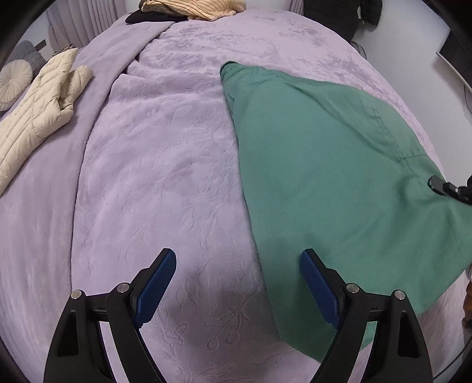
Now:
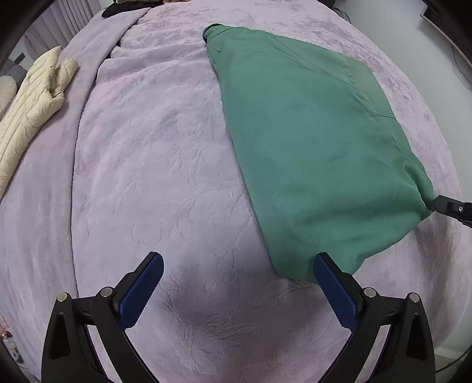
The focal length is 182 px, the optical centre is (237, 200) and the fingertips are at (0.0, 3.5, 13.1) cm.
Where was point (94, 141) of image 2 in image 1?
[101, 173]
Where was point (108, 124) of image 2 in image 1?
[116, 156]
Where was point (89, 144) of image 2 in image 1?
[95, 174]
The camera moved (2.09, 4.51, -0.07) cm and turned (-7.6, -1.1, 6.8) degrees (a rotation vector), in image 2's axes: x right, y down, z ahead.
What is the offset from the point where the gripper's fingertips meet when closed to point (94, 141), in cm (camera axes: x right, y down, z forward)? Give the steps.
Match in image 1: (101, 173)
Lens distortion: too large to triangulate
Depth by eye ≈ 19.5 cm
Right of the camera ≈ -20.8 cm
Down from the camera ≈ -8.6 cm
Offset = (right, down, depth) − fingertips = (-20.8, -8.6, 19.5) − (0.0, 3.5, 13.1) = (-20.8, -12.1, 6.4) cm
Is that point where the fingertips would close? no
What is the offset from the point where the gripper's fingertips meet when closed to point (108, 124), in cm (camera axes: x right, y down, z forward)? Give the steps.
Match in image 1: (116, 156)
Lens distortion: too large to triangulate
Depth by eye ≈ 20.1 cm
Right of the camera ≈ -19.0 cm
Down from the camera ≈ -11.2 cm
Offset = (right, down, depth) − fingertips = (-19.0, -11.2, 20.1) − (0.0, 3.5, 13.1) = (-19.0, -14.7, 7.0) cm
Is that point where the fingertips would close? no
